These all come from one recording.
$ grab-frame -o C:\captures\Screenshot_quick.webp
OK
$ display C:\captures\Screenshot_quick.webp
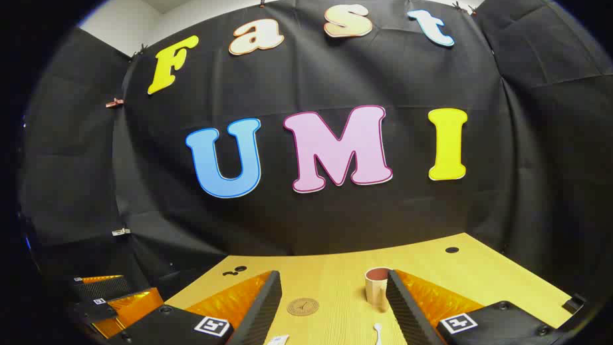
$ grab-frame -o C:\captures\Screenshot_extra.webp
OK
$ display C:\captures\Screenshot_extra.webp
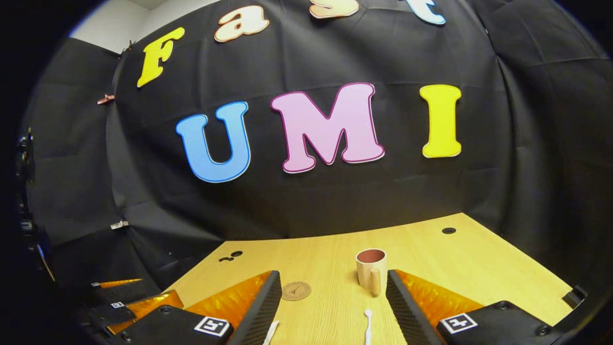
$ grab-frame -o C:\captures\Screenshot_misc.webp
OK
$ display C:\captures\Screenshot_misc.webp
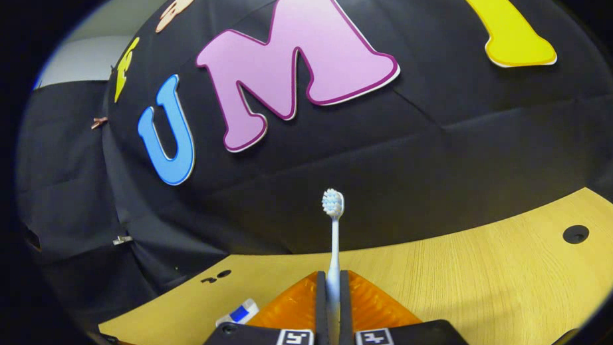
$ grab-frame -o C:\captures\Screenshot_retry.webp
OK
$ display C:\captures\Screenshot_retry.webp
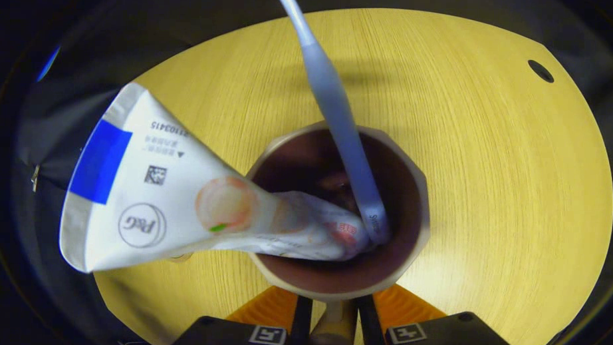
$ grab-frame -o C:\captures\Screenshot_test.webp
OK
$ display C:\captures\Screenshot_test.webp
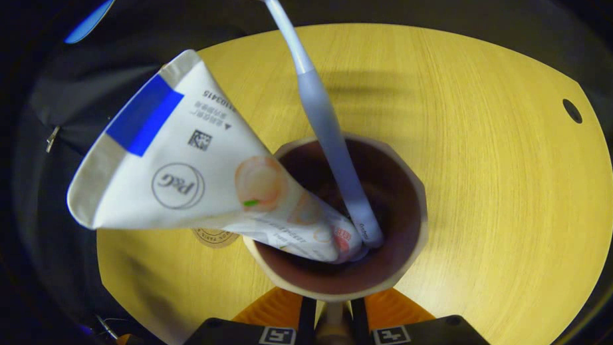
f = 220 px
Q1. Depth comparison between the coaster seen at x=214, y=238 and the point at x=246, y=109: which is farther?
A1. point at x=246, y=109

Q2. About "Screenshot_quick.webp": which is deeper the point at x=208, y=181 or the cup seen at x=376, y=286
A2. point at x=208, y=181

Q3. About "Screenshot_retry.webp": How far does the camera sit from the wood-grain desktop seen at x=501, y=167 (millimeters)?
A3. 144

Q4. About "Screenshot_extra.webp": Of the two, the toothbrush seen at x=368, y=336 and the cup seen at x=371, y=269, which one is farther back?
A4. cup

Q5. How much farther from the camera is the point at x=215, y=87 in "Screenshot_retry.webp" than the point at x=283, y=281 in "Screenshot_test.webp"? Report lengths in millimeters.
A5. 193

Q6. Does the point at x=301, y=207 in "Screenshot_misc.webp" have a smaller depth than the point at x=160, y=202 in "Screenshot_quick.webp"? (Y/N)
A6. Y.

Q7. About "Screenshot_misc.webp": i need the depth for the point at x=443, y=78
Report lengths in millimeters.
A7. 239

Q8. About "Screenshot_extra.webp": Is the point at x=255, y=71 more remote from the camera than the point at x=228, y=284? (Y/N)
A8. Y.

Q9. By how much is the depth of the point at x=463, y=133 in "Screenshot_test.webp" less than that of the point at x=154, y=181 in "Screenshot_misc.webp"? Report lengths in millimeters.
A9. 470

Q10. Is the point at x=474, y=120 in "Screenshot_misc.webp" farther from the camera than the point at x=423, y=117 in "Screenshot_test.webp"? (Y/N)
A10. Y.

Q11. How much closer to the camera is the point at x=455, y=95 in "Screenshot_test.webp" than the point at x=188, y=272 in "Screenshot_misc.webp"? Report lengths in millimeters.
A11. 541

